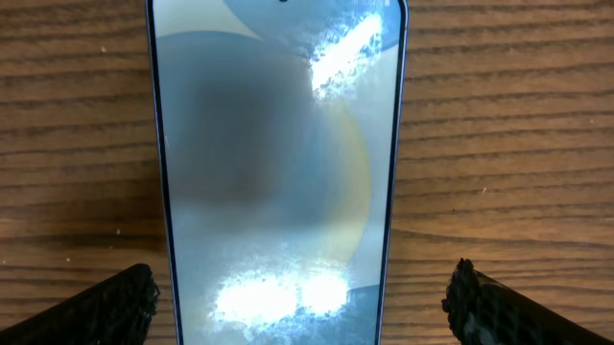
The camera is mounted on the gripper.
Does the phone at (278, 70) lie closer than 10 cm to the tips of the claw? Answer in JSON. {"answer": true}
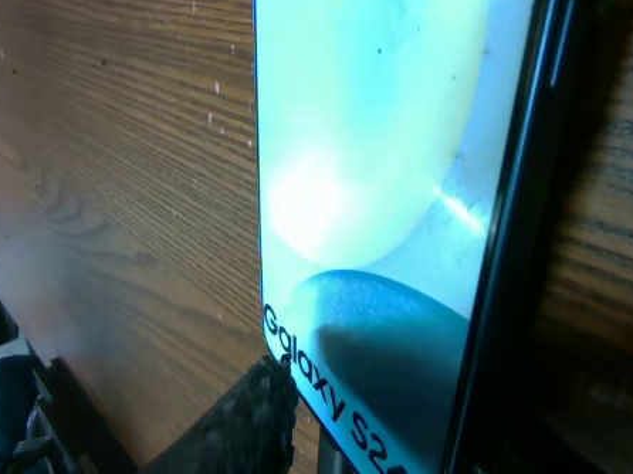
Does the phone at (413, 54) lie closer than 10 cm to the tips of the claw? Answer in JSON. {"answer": true}
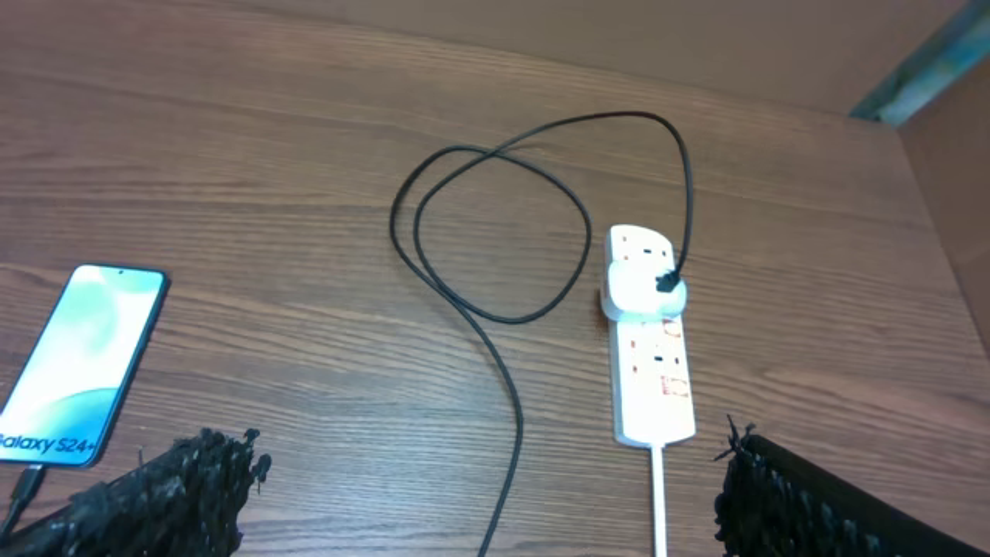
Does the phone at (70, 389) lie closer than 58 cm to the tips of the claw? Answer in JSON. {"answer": true}
